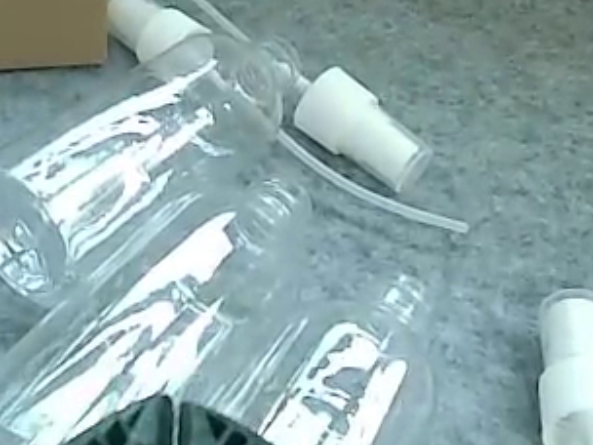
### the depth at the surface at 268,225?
0.256m.

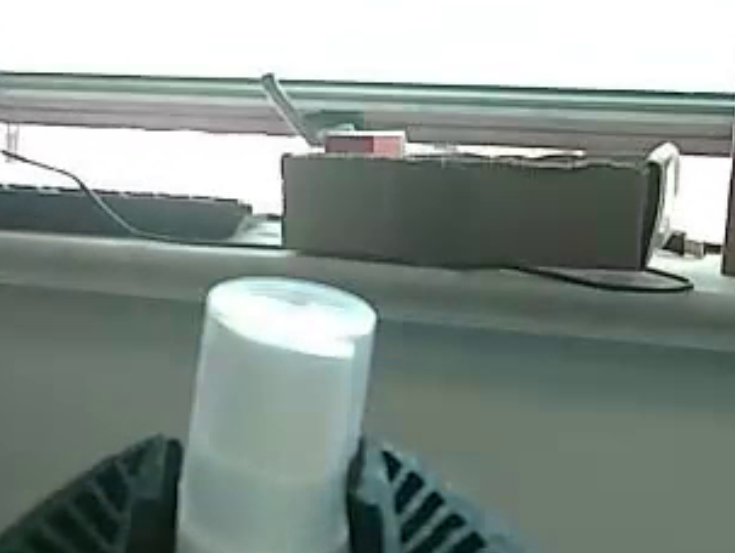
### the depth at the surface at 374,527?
0.116m.

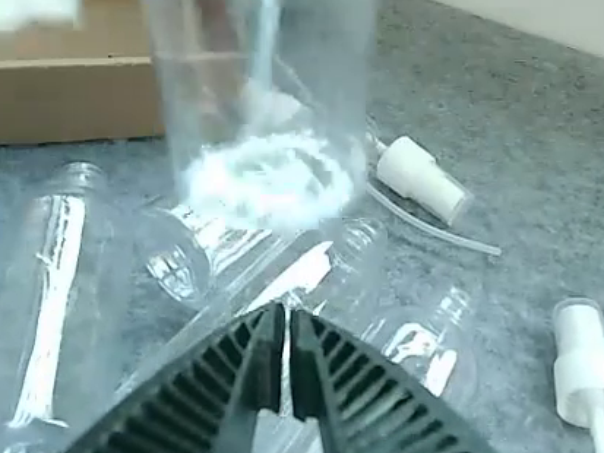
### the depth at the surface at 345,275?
0.255m.

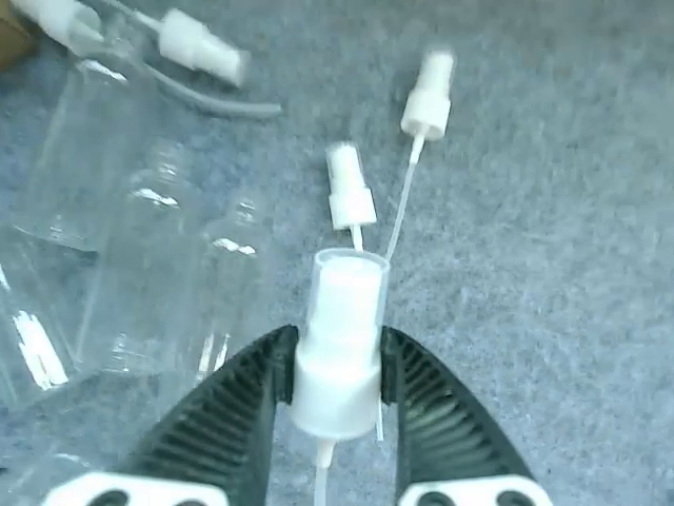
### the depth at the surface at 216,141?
0.255m.

